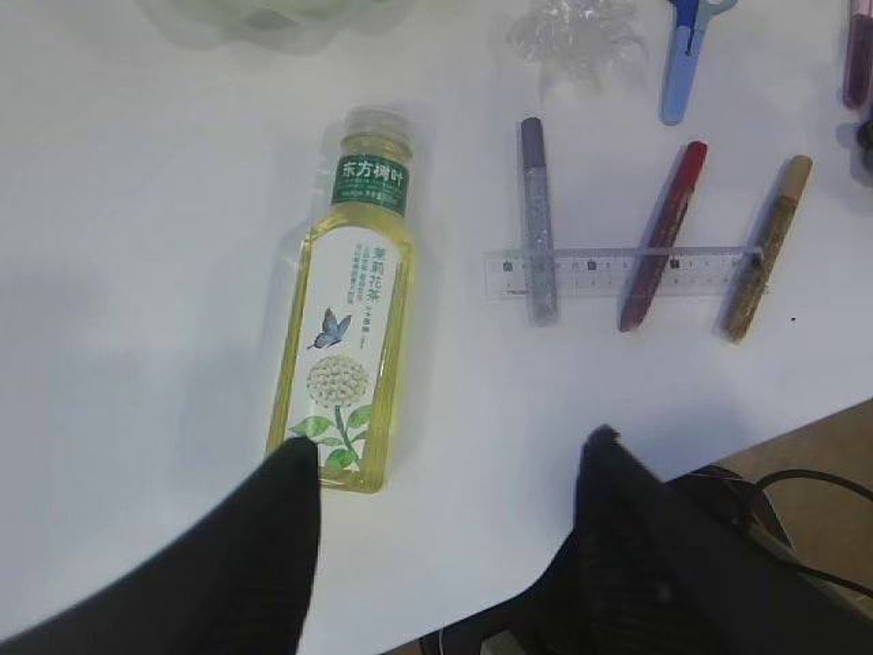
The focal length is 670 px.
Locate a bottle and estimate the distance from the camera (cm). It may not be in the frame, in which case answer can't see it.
[348, 319], 32.4 cm

